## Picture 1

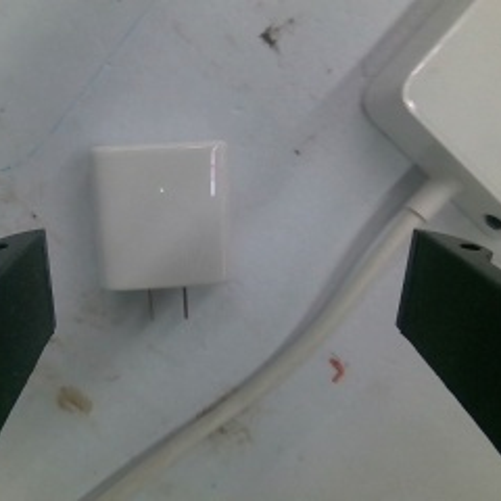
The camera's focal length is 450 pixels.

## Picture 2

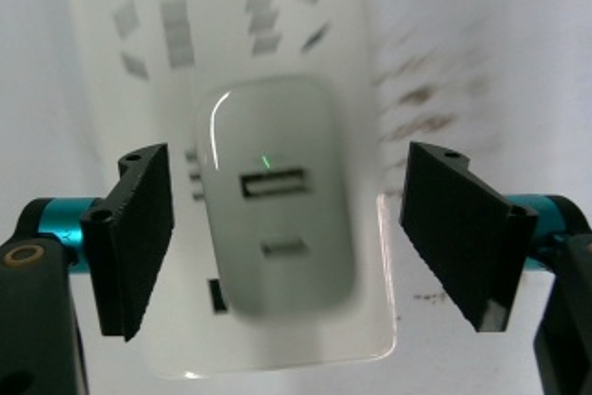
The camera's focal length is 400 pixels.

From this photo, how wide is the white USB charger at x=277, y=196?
I'd put it at 0.043 metres.
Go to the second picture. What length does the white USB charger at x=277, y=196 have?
I'd guess 0.075 metres.
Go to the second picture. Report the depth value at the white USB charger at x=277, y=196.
Somewhere near 0.126 metres.
